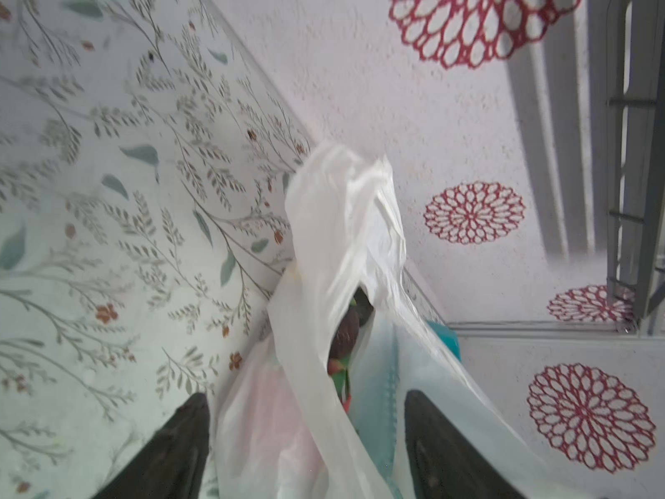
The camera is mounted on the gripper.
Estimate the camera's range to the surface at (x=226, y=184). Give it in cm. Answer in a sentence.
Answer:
The camera sees the surface at (x=226, y=184) at a depth of 30.8 cm.
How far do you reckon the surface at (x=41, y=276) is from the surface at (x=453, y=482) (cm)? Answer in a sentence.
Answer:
Taking depth into account, the surface at (x=41, y=276) and the surface at (x=453, y=482) are 25.7 cm apart.
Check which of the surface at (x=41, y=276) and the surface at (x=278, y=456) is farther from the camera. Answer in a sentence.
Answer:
As for the surface at (x=41, y=276) and the surface at (x=278, y=456), the farther away is the surface at (x=278, y=456).
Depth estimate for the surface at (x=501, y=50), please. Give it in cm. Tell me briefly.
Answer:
The scene depth at the surface at (x=501, y=50) is 34.8 cm.
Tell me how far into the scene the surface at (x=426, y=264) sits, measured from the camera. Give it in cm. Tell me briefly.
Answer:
The scene depth at the surface at (x=426, y=264) is 72.4 cm.
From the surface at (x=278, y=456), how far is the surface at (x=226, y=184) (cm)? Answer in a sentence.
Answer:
Going straight from the surface at (x=278, y=456) to the surface at (x=226, y=184) covers 25.5 cm.
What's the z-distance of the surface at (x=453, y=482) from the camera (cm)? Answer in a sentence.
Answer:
The estimated depth of the surface at (x=453, y=482) from the camera is 6.9 cm.
